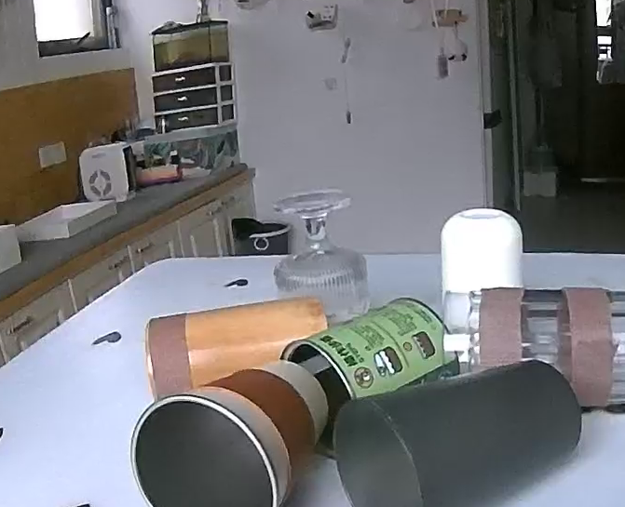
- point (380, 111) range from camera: 298cm
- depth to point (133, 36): 324cm
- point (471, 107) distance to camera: 284cm
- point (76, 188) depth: 287cm
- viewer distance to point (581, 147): 434cm
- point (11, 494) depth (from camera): 40cm
